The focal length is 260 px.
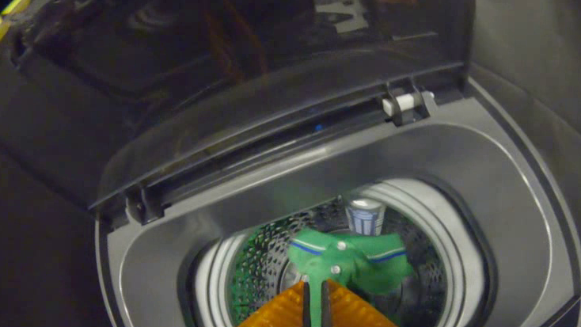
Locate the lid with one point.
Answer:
[248, 30]

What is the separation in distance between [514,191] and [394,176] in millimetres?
105

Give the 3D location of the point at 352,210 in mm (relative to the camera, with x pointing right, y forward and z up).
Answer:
(54, 215, -47)

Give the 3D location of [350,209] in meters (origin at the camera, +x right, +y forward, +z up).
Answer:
(0.052, 0.217, -0.046)

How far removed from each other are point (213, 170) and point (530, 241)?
0.239 metres

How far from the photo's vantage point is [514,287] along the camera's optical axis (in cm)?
9.8

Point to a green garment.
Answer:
(351, 261)

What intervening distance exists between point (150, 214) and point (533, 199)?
28.1cm

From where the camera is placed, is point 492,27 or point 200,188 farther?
point 492,27

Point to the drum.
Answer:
(431, 291)

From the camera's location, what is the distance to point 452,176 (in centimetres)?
18.1

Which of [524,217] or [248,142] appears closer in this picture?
[524,217]

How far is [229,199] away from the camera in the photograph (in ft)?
0.597

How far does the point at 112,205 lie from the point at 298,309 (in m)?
0.201

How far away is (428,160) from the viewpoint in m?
0.189

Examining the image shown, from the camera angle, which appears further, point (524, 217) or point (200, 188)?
point (200, 188)

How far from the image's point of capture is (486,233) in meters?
0.145

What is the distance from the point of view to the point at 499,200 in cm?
13.3

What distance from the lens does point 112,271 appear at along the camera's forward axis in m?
0.175

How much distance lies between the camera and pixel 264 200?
0.638ft
